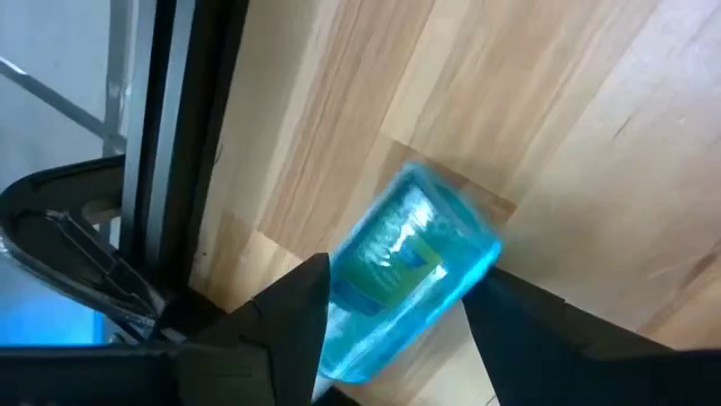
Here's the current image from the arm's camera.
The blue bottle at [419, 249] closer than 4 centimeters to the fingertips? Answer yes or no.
Yes
